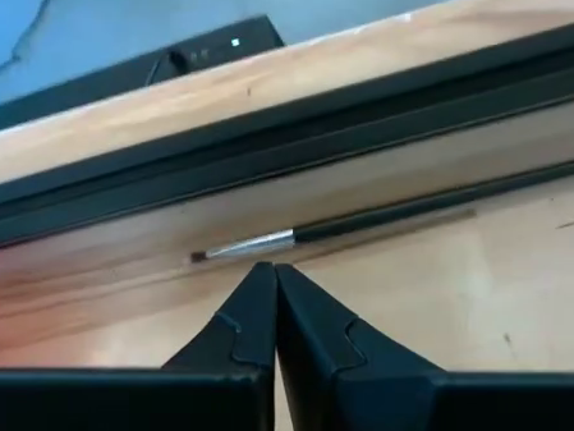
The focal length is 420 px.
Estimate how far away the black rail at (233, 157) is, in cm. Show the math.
True size ≈ 2.0 cm
Edges: (224, 122), (241, 185)
Size in pixels = √((241 − 224)² + (185 − 122)²) = 65 px
Depth = focal length × true size / size in pixels = 420 × 2.0 / 65 = 12.9 cm
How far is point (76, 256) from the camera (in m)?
0.150
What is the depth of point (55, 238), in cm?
15.1
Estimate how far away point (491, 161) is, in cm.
13.1
